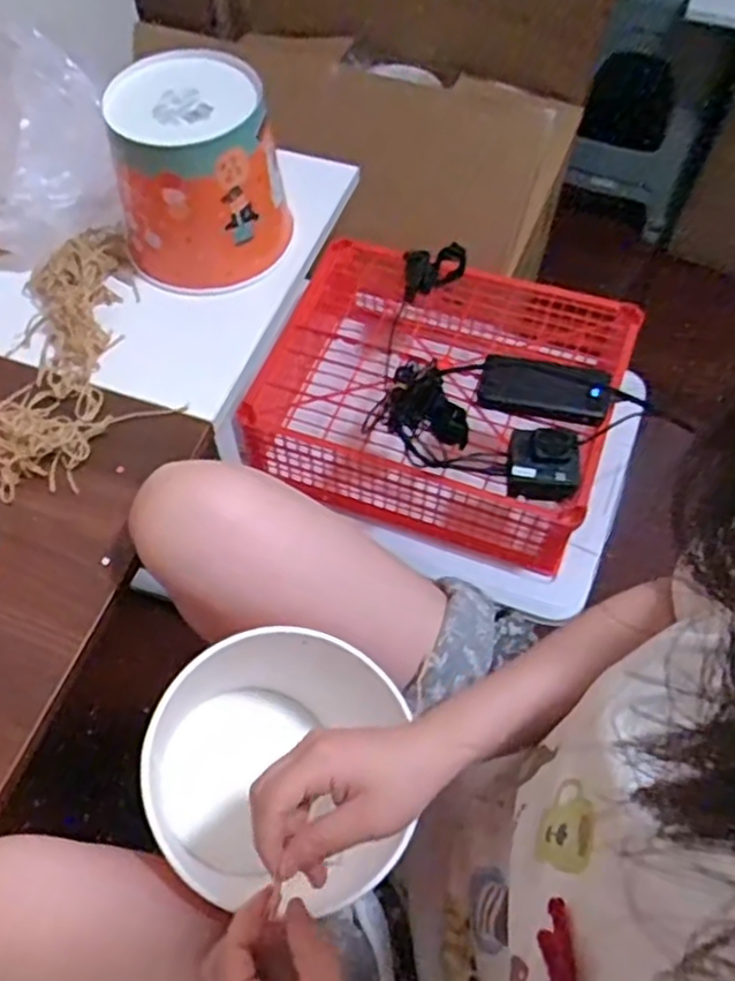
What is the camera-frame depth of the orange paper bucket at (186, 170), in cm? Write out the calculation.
Edge pixels: (174, 51), (222, 290)
Actual span parallel to the image plane ≈ 21.6 cm
Span in pixels = √((222 - 174)² + (290 - 51)²) = 244 px
Focal length ≈ 740 px
Depth = focal length · actual span / span in pixels = 740 · 21.6 / 244 = 65.5 cm
